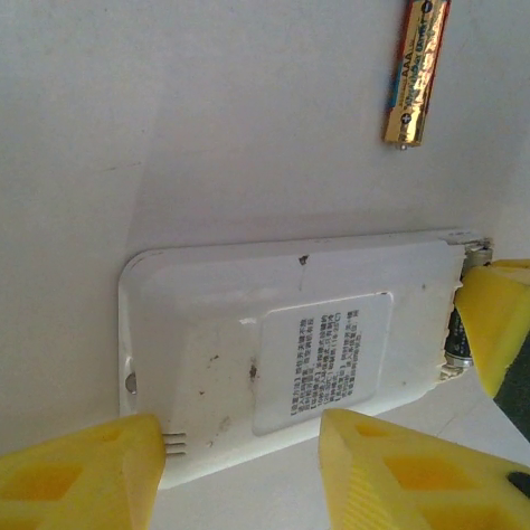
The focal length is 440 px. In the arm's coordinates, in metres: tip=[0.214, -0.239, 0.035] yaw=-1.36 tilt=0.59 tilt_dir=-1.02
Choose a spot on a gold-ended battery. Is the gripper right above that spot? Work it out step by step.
Gold-ended battery: pixel (425, 19)
Going straight down, the gripper lands at: (232, 427)
Offset right in the picture ≈ 0.065 m
Offset up in the picture ≈ 0.089 m
Picture right, in the arm's axes = (cos(yaw), sin(yaw)) = (cos(-1.36), sin(-1.36)) = (0.209, -0.978)
Picture up, in the arm's axes = (-sin(yaw), cos(yaw)) = (0.978, 0.209)
Move = offset right × picture right + offset up × picture up = 0.065 × (0.209, -0.978) + 0.089 × (0.978, 0.209) = (0.101, -0.045) m
Goal = tip + move = (0.214, -0.239) + (0.101, -0.045) = (0.315, -0.284) m
Length of the move = √(0.101² + (-0.045)²) = 0.111 m
Lined up (within 0.02 m)? 0.111 ≥ 0.02, so no
